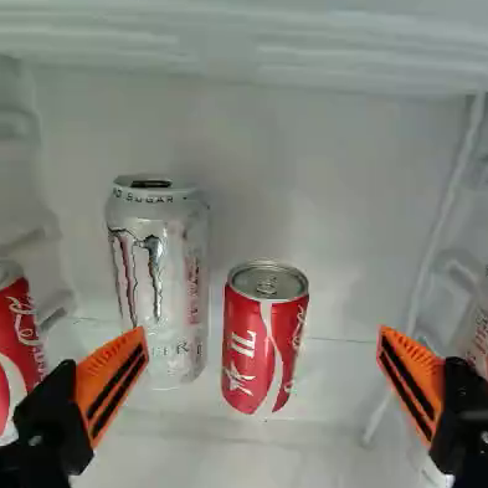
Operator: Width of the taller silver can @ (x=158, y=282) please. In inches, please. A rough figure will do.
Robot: 2 inches
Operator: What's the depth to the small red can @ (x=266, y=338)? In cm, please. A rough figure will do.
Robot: 19 centimeters
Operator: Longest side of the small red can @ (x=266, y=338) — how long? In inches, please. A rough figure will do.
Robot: 4 inches
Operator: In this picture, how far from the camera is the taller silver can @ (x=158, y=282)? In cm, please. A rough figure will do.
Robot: 19 centimeters
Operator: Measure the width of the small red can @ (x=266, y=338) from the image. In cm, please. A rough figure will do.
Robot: 5 centimeters
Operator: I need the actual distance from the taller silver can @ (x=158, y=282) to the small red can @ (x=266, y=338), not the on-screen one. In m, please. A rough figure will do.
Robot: 0.08 meters
